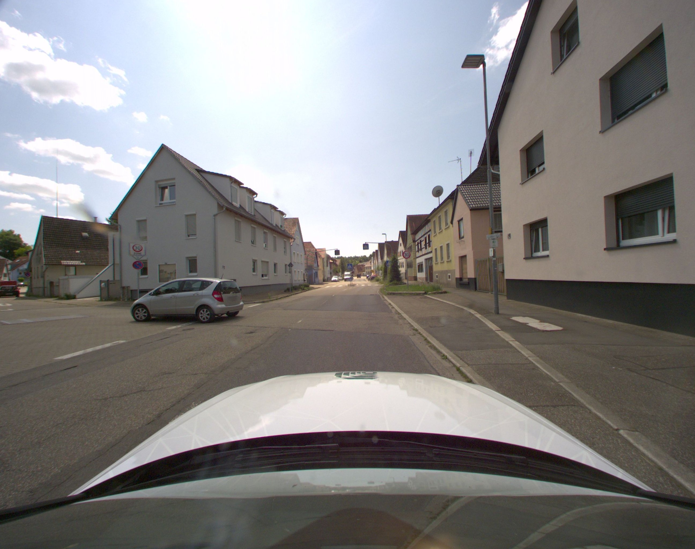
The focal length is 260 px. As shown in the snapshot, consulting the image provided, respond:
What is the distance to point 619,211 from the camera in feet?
20.1

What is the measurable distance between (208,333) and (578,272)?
1036cm

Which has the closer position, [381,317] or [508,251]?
[381,317]

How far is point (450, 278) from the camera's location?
74.6 feet

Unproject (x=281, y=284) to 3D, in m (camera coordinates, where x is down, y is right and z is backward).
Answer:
(1.26, -8.23, -30.10)

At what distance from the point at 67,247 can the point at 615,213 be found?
4743 cm

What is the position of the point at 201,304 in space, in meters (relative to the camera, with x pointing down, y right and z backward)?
(1.09, -5.32, -9.17)

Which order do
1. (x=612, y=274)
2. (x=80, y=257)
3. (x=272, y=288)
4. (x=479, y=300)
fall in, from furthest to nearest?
1. (x=80, y=257)
2. (x=272, y=288)
3. (x=479, y=300)
4. (x=612, y=274)

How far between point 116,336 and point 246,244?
50.9ft

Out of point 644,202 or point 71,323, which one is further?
point 71,323

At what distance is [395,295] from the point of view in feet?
59.1

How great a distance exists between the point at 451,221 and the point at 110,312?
22.2 metres

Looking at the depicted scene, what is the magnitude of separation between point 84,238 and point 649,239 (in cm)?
4906

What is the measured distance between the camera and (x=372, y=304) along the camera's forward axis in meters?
13.2

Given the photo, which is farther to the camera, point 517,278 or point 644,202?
point 517,278

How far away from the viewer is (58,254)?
97.9 ft

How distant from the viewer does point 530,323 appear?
21.3 feet

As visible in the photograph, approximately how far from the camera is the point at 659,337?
4.68 m

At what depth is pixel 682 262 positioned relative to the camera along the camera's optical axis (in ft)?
15.4

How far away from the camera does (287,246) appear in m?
32.6

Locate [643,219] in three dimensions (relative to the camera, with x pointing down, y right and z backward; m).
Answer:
(-1.20, 6.70, -5.98)

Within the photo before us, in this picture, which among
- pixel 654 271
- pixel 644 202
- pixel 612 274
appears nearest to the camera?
pixel 654 271

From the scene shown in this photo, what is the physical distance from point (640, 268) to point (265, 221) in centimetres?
2590
